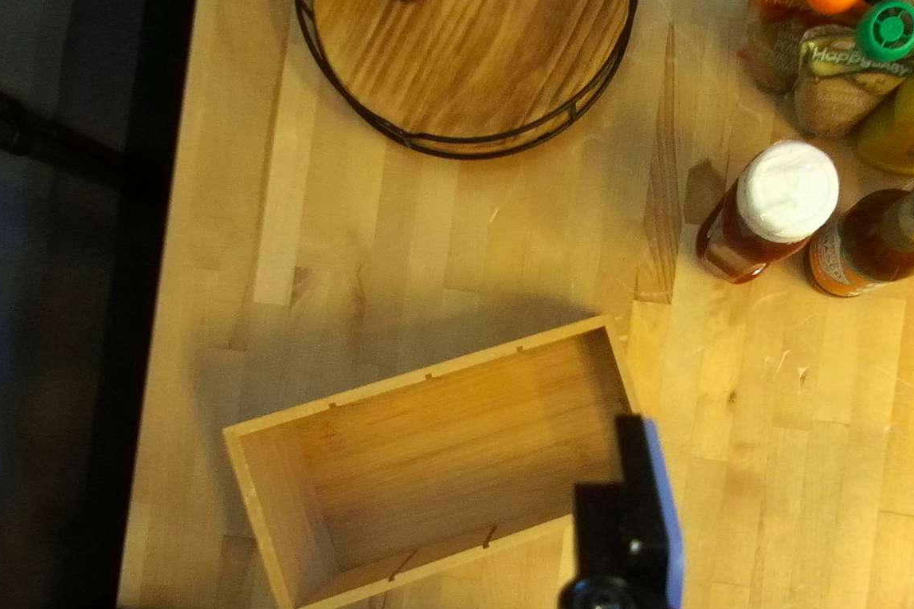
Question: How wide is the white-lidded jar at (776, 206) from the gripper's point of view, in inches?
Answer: The estimated width of the white-lidded jar at (776, 206) is 2.0 in.

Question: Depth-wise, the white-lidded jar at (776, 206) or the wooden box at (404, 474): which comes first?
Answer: Looking at the white-lidded jar at (776, 206) and the wooden box at (404, 474), the camera sits closer to the white-lidded jar.

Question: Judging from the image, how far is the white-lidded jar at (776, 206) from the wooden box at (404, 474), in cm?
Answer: In the real scene, the white-lidded jar at (776, 206) and the wooden box at (404, 474) are separated by 32.2 cm, point to point.

